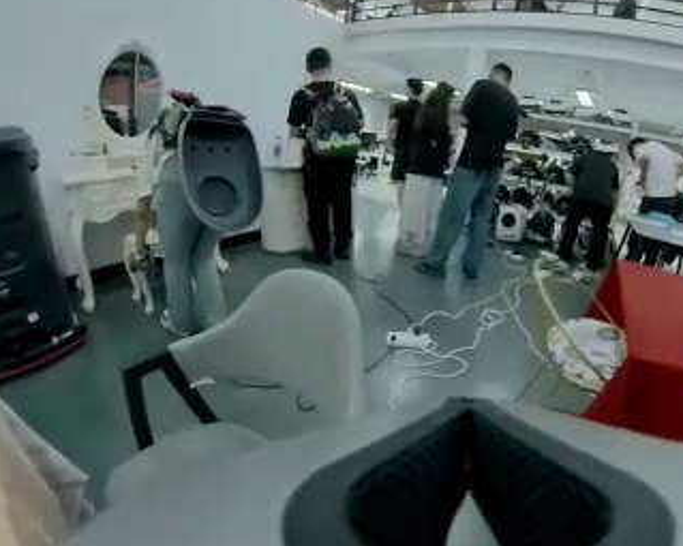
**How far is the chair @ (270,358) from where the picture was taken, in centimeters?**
71 centimeters

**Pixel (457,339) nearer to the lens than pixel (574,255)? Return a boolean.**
True

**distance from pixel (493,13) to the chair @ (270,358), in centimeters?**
439 centimeters

